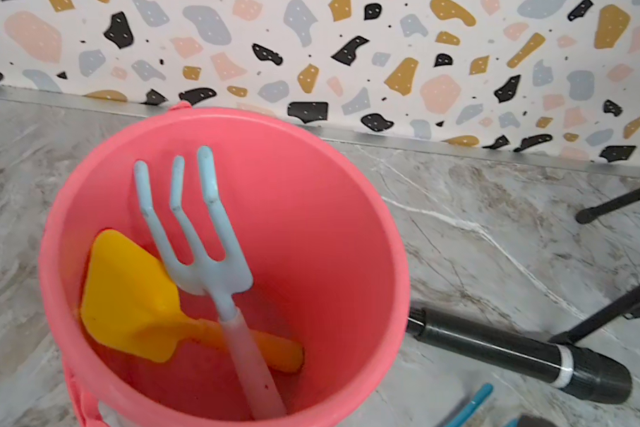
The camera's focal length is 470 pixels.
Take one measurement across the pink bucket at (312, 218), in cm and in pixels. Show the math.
Physical size ≈ 19.7 cm
Edges: (59, 345), (401, 244)
Apparent size = √((401 − 59)² + (345 − 244)²) = 357 px
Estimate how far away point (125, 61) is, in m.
0.559
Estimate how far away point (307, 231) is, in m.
0.373
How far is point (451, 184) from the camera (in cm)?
61.0
